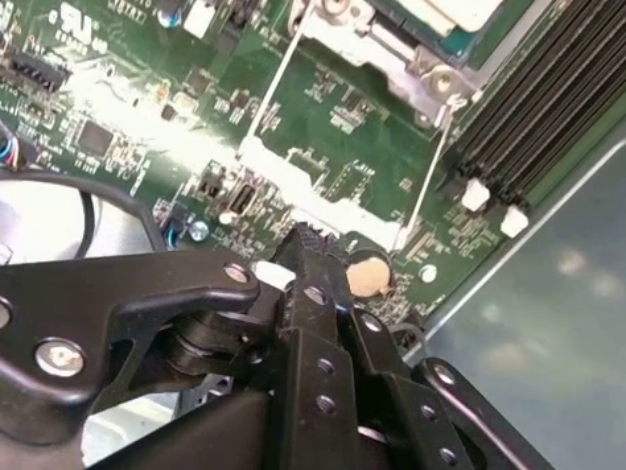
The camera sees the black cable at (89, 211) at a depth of 0.217 m.
